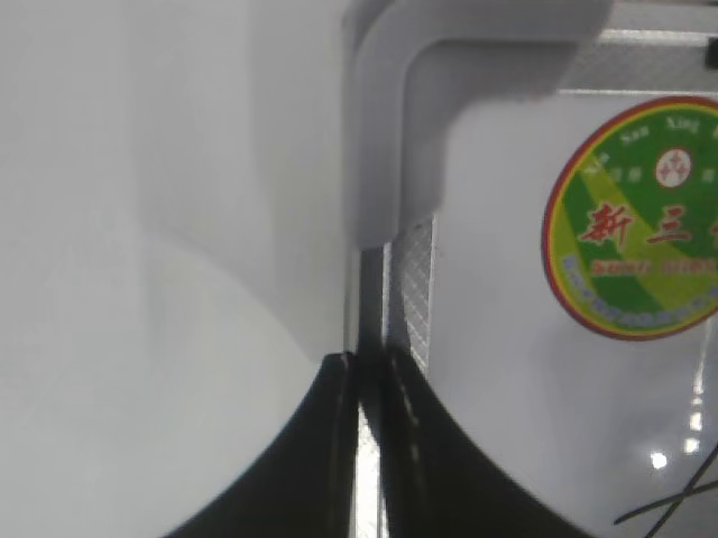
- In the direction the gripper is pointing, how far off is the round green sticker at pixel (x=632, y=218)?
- Approx. 1.8 cm.
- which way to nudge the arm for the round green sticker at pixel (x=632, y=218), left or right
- Right.
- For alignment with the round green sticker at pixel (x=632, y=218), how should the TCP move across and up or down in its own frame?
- Right: 5.7 cm and up: 3.9 cm.
